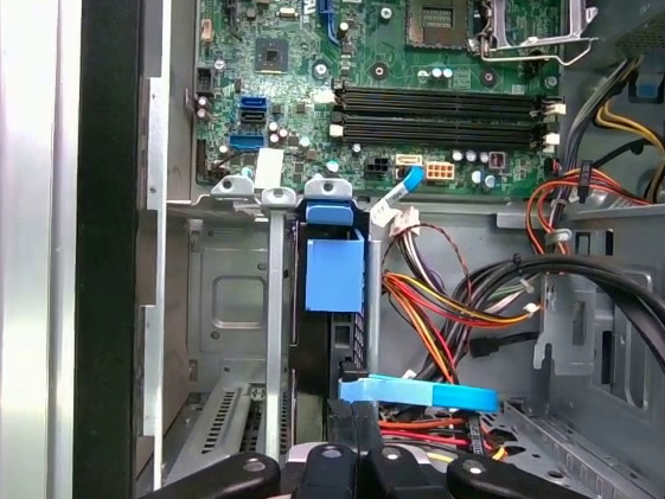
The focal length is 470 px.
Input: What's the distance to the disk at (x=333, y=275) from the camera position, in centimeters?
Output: I'd say 17.1 cm.
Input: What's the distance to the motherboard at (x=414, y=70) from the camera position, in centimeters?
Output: I'd say 31.3 cm.
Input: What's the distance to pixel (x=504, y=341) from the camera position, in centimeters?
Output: I'd say 33.6 cm.
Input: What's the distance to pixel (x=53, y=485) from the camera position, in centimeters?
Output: I'd say 14.9 cm.
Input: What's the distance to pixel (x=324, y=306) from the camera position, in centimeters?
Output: I'd say 17.1 cm.
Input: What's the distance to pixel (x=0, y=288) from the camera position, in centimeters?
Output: I'd say 14.5 cm.
